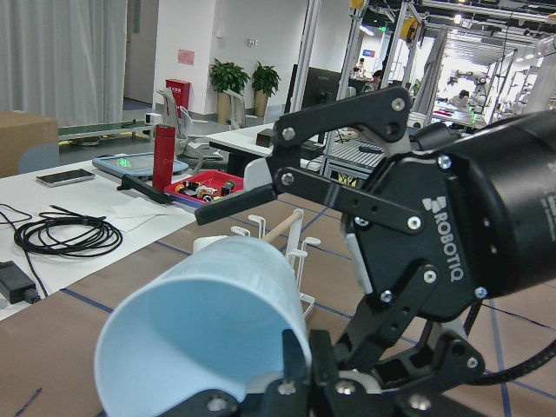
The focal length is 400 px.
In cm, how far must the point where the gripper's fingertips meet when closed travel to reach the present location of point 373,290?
4.7

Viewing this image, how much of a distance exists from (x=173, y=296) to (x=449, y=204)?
0.437 ft

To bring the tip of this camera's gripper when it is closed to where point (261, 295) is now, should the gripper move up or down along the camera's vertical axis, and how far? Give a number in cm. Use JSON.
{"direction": "up", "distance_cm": 2.7}

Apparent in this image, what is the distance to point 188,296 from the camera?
19.9 centimetres

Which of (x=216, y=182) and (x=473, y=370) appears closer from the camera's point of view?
(x=473, y=370)

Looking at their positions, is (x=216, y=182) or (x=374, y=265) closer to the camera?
(x=374, y=265)

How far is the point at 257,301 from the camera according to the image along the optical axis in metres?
0.210

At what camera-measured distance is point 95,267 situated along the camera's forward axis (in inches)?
34.89

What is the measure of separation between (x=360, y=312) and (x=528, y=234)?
85 mm

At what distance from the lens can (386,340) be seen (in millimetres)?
185

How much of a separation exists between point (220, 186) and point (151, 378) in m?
1.298

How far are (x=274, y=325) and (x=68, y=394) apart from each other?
422mm

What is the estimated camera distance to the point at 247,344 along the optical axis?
20.2 centimetres

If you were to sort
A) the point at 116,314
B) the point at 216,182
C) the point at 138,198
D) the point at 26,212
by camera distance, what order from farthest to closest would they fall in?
1. the point at 216,182
2. the point at 138,198
3. the point at 26,212
4. the point at 116,314

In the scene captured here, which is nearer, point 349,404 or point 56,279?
point 349,404

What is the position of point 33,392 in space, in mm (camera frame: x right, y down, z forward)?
(-300, 223, 483)

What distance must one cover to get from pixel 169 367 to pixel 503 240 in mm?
152

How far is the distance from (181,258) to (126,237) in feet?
0.889

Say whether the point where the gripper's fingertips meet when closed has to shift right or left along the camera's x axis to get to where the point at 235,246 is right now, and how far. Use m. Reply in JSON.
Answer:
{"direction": "left", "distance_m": 0.033}

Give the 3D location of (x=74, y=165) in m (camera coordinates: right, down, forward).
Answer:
(-0.738, -0.152, 1.429)

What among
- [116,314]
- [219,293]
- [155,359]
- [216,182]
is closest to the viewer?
[116,314]

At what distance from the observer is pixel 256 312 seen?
0.208 meters

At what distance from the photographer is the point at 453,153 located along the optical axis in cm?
17.7

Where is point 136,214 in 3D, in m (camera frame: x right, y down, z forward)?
(-0.417, 0.017, 1.158)

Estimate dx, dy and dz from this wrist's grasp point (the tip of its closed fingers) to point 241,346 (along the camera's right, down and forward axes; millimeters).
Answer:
(-32, 11, 42)

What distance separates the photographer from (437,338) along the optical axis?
0.199 m

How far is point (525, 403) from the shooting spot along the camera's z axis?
62.2 cm
